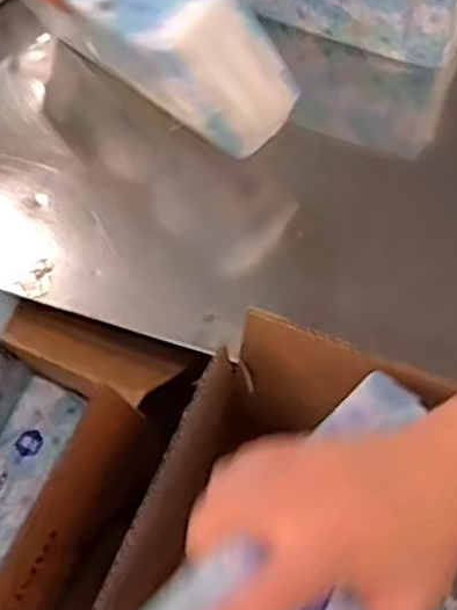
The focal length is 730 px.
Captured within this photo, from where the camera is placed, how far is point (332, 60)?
0.86 metres

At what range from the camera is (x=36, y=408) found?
33.73 inches

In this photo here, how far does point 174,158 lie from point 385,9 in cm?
31.1

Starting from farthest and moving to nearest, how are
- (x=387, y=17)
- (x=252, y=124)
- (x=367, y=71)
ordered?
(x=367, y=71), (x=387, y=17), (x=252, y=124)

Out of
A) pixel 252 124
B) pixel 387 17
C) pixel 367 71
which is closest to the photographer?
pixel 252 124

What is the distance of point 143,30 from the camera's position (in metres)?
0.56

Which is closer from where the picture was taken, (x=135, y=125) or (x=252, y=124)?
(x=252, y=124)

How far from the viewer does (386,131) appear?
0.92 meters

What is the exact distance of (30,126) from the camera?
82.9 centimetres

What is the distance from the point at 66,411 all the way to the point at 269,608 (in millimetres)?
567

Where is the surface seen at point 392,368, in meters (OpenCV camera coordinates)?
(0.121, 0.046, 0.540)

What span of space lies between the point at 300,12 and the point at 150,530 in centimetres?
57.0

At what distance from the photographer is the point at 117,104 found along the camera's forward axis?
2.853 ft

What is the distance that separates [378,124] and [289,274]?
318 millimetres

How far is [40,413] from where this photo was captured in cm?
85.3

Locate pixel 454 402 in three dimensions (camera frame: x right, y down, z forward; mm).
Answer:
(114, 49, 369)

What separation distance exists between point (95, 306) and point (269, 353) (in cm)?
24.1

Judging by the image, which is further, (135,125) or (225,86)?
(135,125)

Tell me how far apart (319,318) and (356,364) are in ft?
0.51

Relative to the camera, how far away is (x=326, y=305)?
70.1 centimetres

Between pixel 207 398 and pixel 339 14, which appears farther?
pixel 339 14

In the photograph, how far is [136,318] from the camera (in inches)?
29.40

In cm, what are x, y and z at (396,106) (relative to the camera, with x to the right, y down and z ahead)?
(20.7, -24.5, 87.5)
